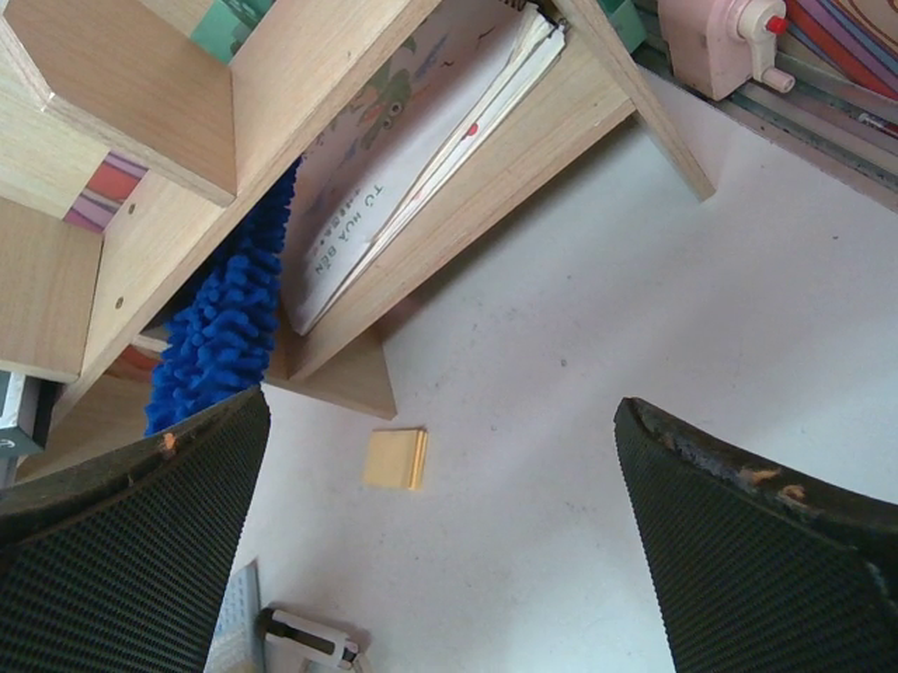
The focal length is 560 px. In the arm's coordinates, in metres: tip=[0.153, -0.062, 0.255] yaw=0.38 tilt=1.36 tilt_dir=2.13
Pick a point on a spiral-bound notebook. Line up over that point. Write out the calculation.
Spiral-bound notebook: pixel (441, 94)
Spot straight below the gripper: (715, 508)
Offset right in the image ~ -0.090 m
Offset up in the image ~ 0.268 m
Image right, in the arm's axes = (cos(yaw), sin(yaw)) = (cos(0.38), sin(0.38)) = (0.929, 0.371)
Image up, in the arm's axes = (-sin(yaw), cos(yaw)) = (-0.371, 0.929)
Move = offset right * image right + offset up * image up = -0.090 * (0.929, 0.371) + 0.268 * (-0.371, 0.929) = (-0.183, 0.216) m
Target = tip + move = (0.153, -0.062) + (-0.183, 0.216) = (-0.030, 0.154) m
Distance to move = sqrt((-0.183)**2 + 0.216**2) = 0.283 m
Lined up before the move (within 0.02 m)? 0.283 >= 0.02, so no
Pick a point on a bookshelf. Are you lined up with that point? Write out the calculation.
Bookshelf: pixel (310, 55)
Spot straight below the gripper: (715, 508)
Offset right in the image ~ -0.093 m
Offset up in the image ~ 0.209 m
Image right, in the arm's axes = (cos(yaw), sin(yaw)) = (cos(0.38), sin(0.38)) = (0.929, 0.371)
Image up, in the arm's axes = (-sin(yaw), cos(yaw)) = (-0.371, 0.929)
Move = offset right * image right + offset up * image up = -0.093 * (0.929, 0.371) + 0.209 * (-0.371, 0.929) = (-0.164, 0.160) m
Target = tip + move = (0.153, -0.062) + (-0.164, 0.160) = (-0.011, 0.098) m
Distance to move = sqrt((-0.164)**2 + 0.160**2) = 0.229 m
Lined up (within 0.02 m)? 0.229 >= 0.02, so no
